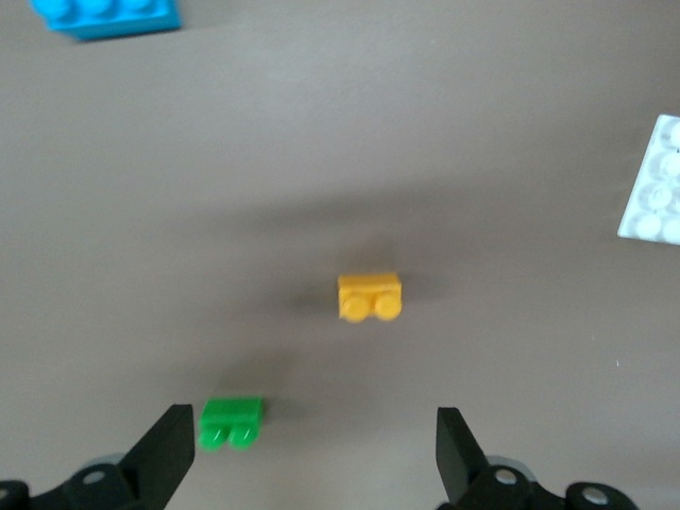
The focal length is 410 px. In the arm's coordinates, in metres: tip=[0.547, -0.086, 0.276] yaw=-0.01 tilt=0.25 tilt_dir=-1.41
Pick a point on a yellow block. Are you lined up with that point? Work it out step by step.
Yellow block: pixel (364, 294)
Going straight down, the gripper lands at: (320, 232)
Error right in the picture ~ 0.042 m
Error up in the picture ~ -0.054 m
Picture right, in the arm's axes = (cos(yaw), sin(yaw)) = (cos(-0.01), sin(-0.01)) = (1.000, -0.010)
Picture up, in the arm's axes = (-sin(yaw), cos(yaw)) = (0.010, 1.000)
Move = error right * picture right + error up * picture up = 0.042 * (1.000, -0.010) + (-0.054) * (0.010, 1.000) = (0.041, -0.054) m
Goal = tip + move = (0.547, -0.086) + (0.041, -0.054) = (0.588, -0.140) m
Distance to move = sqrt(0.041**2 + (-0.054)**2) = 0.068 m
Lined up (within 0.02 m)? 0.068 >= 0.02, so no
